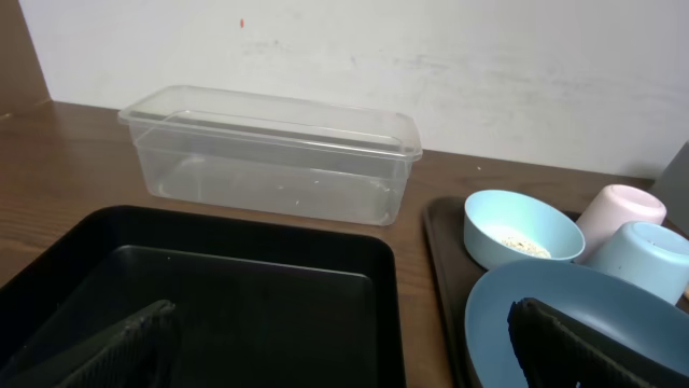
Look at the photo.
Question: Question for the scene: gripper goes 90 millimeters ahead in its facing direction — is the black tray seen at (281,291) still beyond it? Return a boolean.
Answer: True

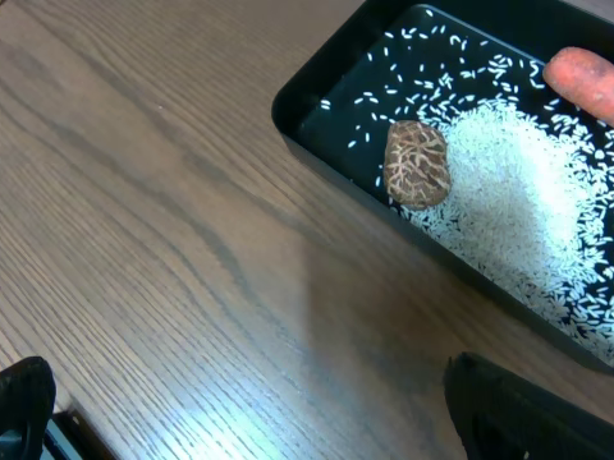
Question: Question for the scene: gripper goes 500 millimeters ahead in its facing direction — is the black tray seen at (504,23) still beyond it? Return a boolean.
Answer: False

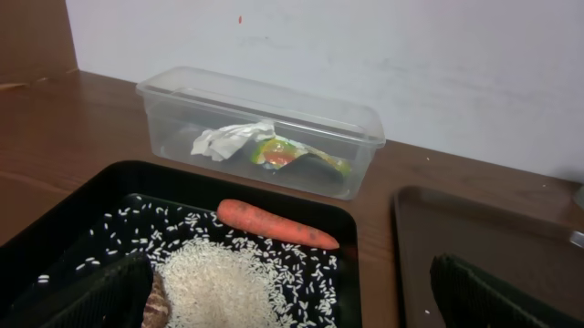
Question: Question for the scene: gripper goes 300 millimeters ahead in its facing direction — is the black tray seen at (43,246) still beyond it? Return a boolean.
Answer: False

